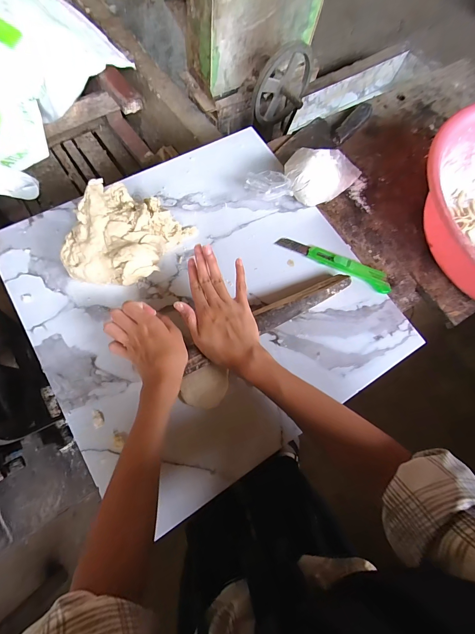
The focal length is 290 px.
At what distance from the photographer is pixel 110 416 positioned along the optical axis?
0.386 meters

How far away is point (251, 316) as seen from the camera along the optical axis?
391 mm

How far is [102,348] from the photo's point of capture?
16.23 inches

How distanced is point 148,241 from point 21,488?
0.518 meters

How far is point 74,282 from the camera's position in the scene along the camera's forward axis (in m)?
0.439

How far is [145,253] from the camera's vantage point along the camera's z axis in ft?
1.320

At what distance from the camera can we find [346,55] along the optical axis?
2026mm

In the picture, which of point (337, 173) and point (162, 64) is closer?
point (337, 173)

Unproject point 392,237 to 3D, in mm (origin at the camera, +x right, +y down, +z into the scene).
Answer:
(276, -141, 521)

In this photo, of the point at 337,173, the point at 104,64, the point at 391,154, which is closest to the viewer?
the point at 337,173

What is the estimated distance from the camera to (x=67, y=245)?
41.1cm

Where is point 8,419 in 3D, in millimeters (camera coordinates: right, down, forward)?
(-312, 139, 399)

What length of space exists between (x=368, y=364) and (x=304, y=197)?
287 millimetres

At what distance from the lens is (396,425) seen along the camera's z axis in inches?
60.09

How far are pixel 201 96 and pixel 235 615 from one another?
1.077 meters

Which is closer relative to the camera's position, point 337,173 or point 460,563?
point 460,563

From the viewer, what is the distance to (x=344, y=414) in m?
0.324

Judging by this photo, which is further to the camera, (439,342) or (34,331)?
(439,342)

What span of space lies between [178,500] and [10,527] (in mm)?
405

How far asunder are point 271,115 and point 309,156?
1.693 ft

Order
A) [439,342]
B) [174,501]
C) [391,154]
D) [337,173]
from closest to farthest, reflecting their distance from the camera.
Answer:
[174,501]
[337,173]
[391,154]
[439,342]

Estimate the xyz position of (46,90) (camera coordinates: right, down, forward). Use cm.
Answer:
(-46.4, -54.8, 71.1)

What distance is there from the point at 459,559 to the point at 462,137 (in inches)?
23.88
